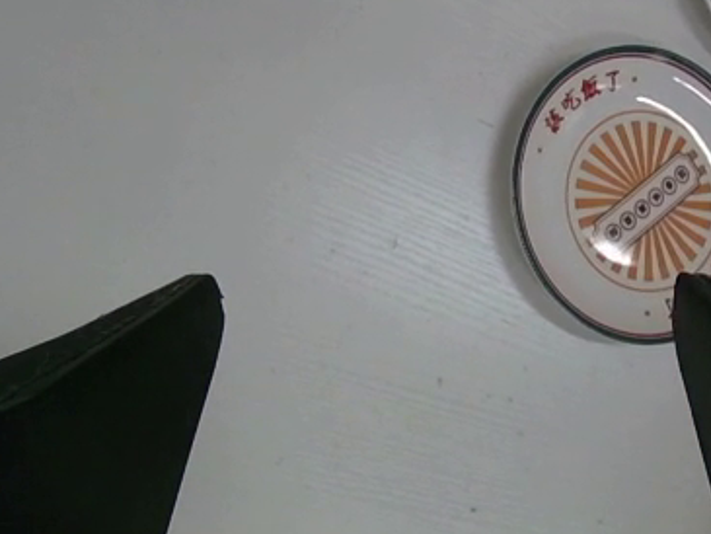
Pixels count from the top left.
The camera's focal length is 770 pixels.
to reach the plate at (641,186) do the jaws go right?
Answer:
Yes.
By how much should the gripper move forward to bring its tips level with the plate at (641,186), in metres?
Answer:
0.224 metres.
